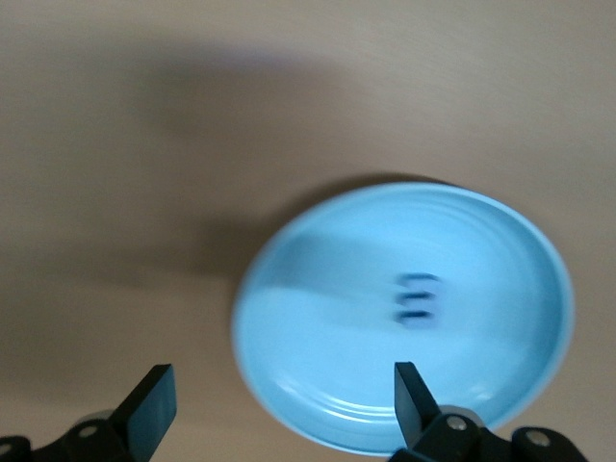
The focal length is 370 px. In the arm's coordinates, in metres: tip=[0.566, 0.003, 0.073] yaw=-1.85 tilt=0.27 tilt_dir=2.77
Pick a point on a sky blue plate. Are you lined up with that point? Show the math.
Sky blue plate: pixel (318, 308)
Spot straight below the gripper: (293, 288)
Gap right in the image: about 0.015 m
Gap up in the image: about -0.016 m
Image right, in the arm's axes = (cos(yaw), sin(yaw)) = (cos(-1.85), sin(-1.85)) = (-0.276, -0.961)
Image up, in the arm's axes = (-sin(yaw), cos(yaw)) = (0.961, -0.276)
Move = gap right * image right + gap up * image up = 0.015 * (-0.276, -0.961) + (-0.016) * (0.961, -0.276) = (-0.020, -0.010) m
Target = tip + move = (0.566, 0.003) + (-0.020, -0.010) = (0.546, -0.007) m
Distance to move = sqrt((-0.020)^2 + (-0.010)^2) = 0.022 m
Lined up (within 0.02 m)? 0.022 >= 0.02, so no
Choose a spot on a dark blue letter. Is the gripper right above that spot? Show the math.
Dark blue letter: pixel (417, 296)
Spot straight below the gripper: (293, 288)
Gap right in the image: about 0.076 m
Gap up in the image: about -0.008 m
Image right, in the arm's axes = (cos(yaw), sin(yaw)) = (cos(-1.85), sin(-1.85)) = (-0.276, -0.961)
Image up, in the arm's axes = (-sin(yaw), cos(yaw)) = (0.961, -0.276)
Move = gap right * image right + gap up * image up = 0.076 * (-0.276, -0.961) + (-0.008) * (0.961, -0.276) = (-0.029, -0.071) m
Target = tip + move = (0.566, 0.003) + (-0.029, -0.071) = (0.537, -0.068) m
Distance to move = sqrt((-0.029)^2 + (-0.071)^2) = 0.077 m
Lined up (within 0.02 m)? 0.077 >= 0.02, so no
